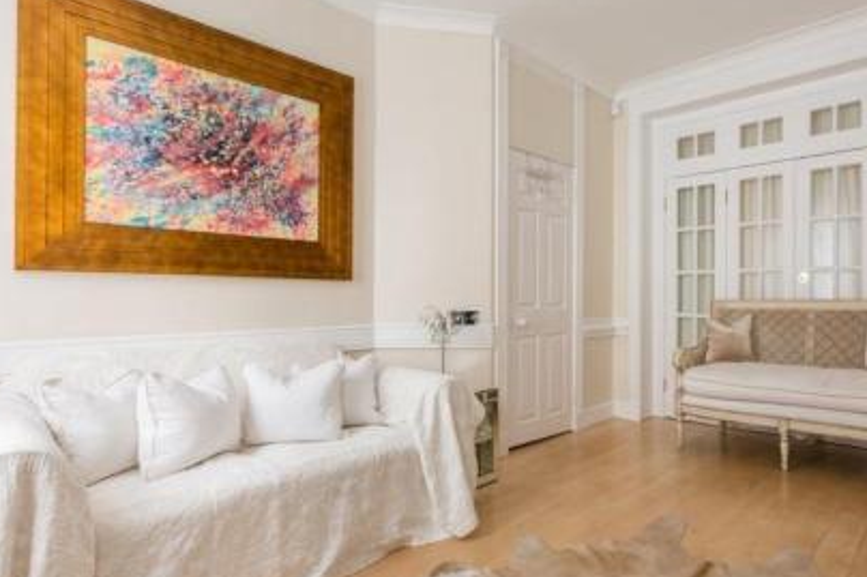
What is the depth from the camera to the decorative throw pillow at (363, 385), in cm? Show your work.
Edges: (359, 356), (362, 425)
Real span parallel to the image plane ~ 33.3 cm
Span in the image = sqrt((362 - 359)**2 + (425 - 356)**2) = 69 px
Focal length ~ 540 px
Distance from the camera = focal length * real span / span in the image = 540 * 33.3 / 69 = 260.6 cm
